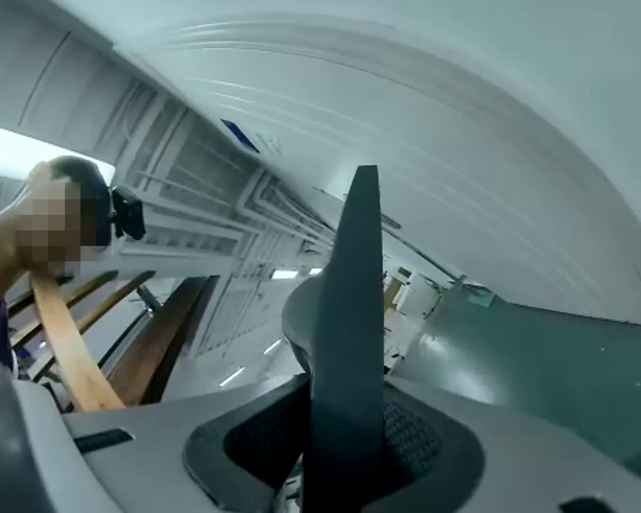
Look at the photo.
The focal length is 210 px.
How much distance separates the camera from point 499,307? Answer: Around 103 centimetres.
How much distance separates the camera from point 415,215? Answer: Around 78 centimetres.
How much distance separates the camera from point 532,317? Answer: Around 71 centimetres.
